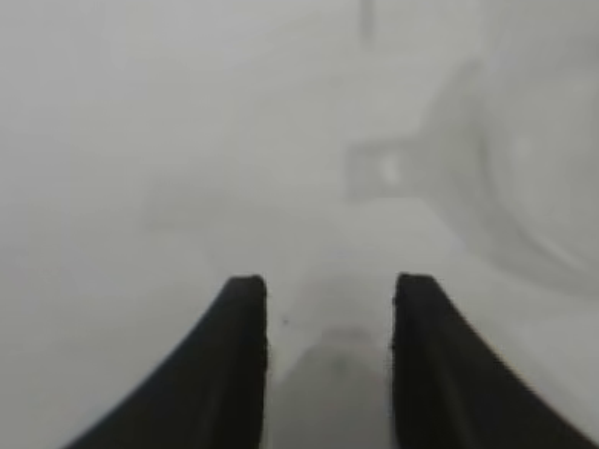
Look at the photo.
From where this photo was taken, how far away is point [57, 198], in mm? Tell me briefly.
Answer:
In this image, the depth of point [57, 198] is roughly 180 mm.
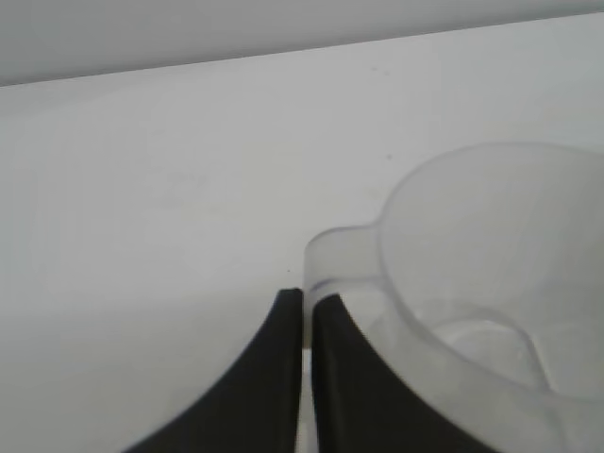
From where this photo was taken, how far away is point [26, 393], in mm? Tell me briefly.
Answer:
In this image, the depth of point [26, 393] is roughly 173 mm.
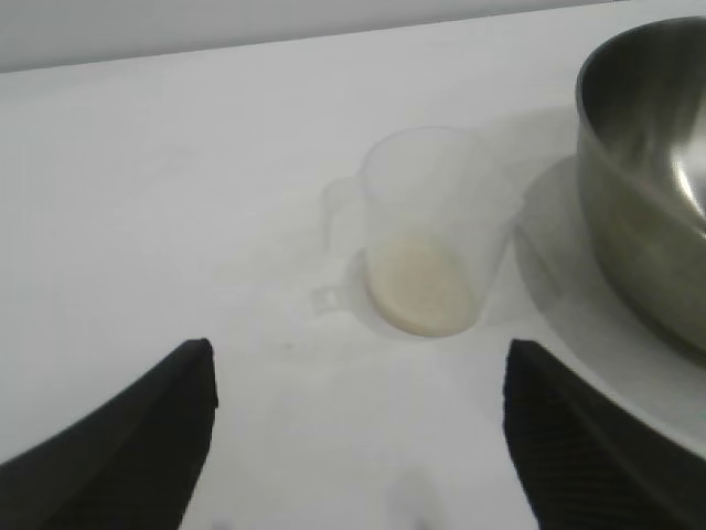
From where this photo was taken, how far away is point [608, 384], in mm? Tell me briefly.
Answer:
In this image, the depth of point [608, 384] is roughly 260 mm.
